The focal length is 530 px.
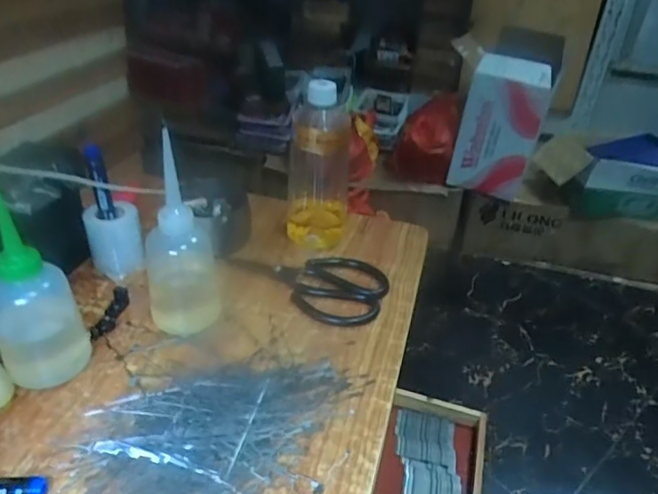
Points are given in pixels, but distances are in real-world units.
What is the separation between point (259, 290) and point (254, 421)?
0.167 m

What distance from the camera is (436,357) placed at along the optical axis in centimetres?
154.9

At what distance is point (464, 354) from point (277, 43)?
1697 millimetres

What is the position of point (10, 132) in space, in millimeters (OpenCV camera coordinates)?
(-321, -115, 538)

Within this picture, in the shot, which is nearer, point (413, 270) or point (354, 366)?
point (354, 366)

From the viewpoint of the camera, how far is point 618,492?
122.0 cm

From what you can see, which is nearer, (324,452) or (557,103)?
(324,452)

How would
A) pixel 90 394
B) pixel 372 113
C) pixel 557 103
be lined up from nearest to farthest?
pixel 90 394, pixel 557 103, pixel 372 113

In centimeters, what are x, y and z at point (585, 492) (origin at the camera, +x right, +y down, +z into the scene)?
(58.6, 56.1, 121.8)

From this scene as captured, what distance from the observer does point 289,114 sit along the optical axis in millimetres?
2160

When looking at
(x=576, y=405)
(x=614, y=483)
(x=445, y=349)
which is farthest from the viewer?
(x=445, y=349)

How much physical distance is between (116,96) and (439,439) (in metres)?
0.869

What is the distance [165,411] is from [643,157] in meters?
1.773

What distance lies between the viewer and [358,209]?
190.5 centimetres

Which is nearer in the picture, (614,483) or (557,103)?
(614,483)

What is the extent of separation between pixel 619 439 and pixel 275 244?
1.180 m

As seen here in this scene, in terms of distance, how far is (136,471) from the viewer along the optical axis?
1.218 feet

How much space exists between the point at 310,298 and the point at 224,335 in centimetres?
9.9

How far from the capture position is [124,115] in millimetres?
728

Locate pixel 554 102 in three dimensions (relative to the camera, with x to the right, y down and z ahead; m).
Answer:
(0.811, -0.520, 1.918)

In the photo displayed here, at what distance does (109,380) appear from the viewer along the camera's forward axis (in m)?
0.447

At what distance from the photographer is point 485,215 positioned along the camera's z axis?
190.6cm

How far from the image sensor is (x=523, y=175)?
1.977 m
